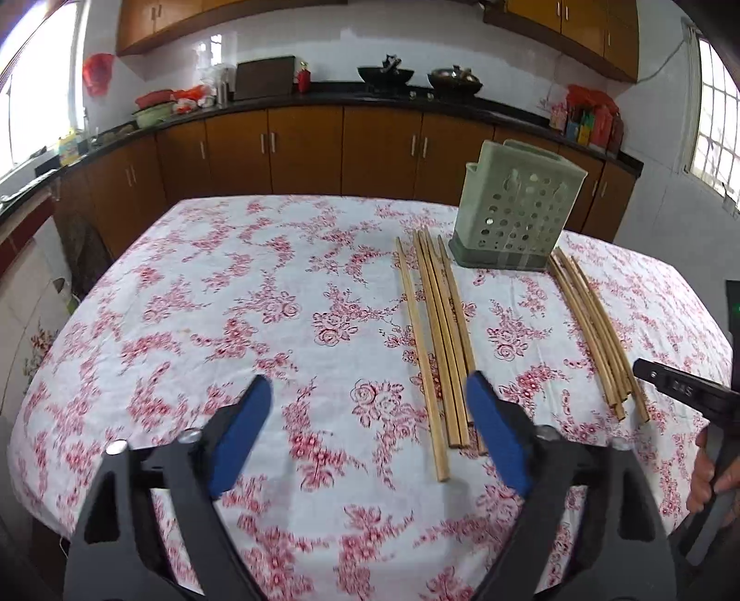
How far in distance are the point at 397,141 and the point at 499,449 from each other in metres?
1.42

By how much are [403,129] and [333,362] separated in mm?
1329

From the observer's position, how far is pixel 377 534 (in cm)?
11.6

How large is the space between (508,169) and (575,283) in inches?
7.40

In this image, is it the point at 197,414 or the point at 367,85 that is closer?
the point at 197,414

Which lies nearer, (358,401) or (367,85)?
(358,401)

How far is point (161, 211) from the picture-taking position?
53.76 inches

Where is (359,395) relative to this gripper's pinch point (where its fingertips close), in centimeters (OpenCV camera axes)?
(-0.6, 2.9, 5.4)

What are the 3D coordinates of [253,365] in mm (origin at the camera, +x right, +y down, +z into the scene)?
(-85, 48, 194)

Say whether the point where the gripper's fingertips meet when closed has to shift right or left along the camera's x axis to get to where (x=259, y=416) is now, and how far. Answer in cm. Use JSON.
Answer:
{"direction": "left", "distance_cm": 4.3}

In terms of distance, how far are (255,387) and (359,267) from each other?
205mm

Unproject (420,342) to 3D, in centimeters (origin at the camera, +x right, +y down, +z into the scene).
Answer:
(4.0, 3.3, 21.9)

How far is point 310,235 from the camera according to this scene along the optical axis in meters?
0.33

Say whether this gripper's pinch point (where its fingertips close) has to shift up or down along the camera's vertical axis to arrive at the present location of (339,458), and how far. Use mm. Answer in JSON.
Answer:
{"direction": "down", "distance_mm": 59}

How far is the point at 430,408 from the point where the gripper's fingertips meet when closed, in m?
0.07

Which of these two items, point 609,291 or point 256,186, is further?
point 256,186

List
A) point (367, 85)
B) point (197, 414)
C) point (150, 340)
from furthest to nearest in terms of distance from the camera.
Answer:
point (367, 85) → point (150, 340) → point (197, 414)

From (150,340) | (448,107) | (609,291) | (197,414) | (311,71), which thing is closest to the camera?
(197,414)

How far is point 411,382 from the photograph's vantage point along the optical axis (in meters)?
0.20

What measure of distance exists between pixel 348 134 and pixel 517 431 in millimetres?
1429

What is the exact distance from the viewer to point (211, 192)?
1.40 metres

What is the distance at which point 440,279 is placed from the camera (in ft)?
0.91

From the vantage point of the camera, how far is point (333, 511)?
125 mm

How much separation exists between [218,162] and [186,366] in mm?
1523

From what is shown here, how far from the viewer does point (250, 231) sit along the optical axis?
1.100ft

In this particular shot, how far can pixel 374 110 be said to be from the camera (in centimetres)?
113.2

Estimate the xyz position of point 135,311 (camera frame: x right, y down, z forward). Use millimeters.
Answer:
(-236, 11, 217)
